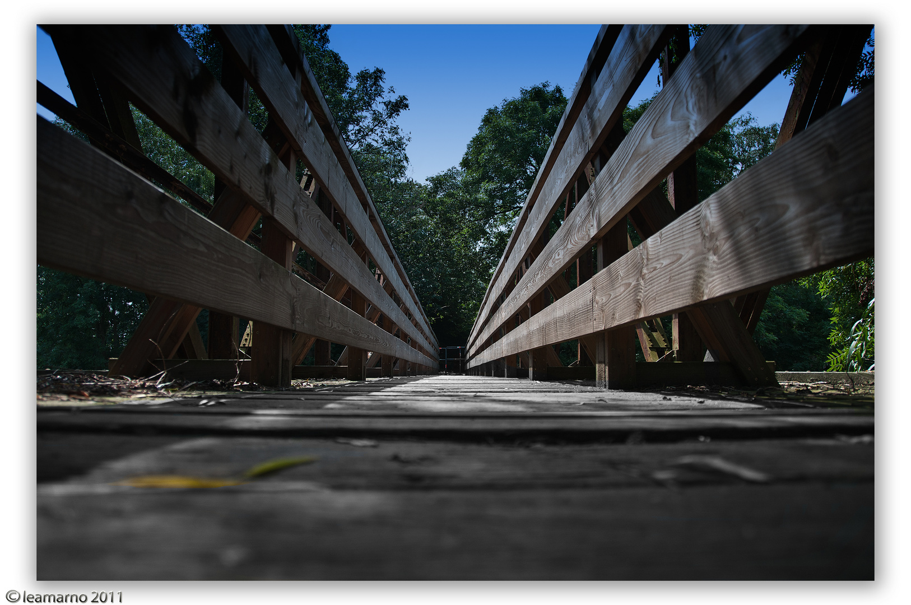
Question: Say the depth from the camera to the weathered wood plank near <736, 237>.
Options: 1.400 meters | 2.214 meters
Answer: 2.214 meters

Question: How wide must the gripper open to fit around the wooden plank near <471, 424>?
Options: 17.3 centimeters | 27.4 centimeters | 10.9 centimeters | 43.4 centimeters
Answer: 17.3 centimeters

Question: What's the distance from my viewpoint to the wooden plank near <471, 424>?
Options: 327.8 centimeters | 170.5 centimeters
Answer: 170.5 centimeters

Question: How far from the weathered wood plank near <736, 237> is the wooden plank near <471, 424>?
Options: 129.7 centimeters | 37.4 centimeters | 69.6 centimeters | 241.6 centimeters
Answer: 129.7 centimeters

